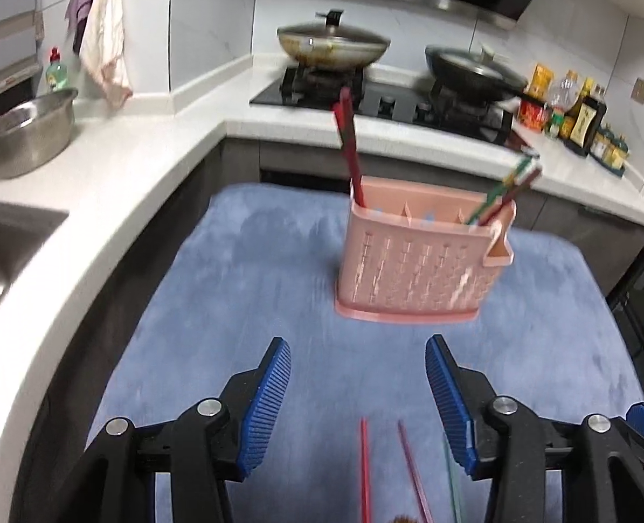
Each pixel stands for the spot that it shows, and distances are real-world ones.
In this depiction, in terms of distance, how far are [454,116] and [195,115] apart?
2.214ft

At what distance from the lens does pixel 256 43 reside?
3.334 ft

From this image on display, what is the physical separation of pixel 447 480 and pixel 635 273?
3.703 ft

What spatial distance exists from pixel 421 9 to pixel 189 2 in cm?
76.8

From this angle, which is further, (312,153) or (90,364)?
(312,153)

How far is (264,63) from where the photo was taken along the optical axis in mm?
1060

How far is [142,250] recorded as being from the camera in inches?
17.94

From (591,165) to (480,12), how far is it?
64.1cm

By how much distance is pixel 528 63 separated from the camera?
89.8 cm

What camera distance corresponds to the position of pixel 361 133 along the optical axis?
645mm

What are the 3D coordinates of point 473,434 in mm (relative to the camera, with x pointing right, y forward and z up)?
(36, 66, -43)

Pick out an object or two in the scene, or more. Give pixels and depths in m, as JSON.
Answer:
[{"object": "blue mat", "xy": [247, 283], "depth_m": 0.403}, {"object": "pink basket", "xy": [418, 257], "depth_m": 0.309}]

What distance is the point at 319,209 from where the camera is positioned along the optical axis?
524 mm

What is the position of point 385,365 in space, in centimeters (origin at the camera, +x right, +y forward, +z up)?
(6.6, 33.6, -11.2)

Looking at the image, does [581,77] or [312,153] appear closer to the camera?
[312,153]

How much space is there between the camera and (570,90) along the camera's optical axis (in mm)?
855

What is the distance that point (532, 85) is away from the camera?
932mm

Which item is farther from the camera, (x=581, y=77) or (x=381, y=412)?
(x=581, y=77)
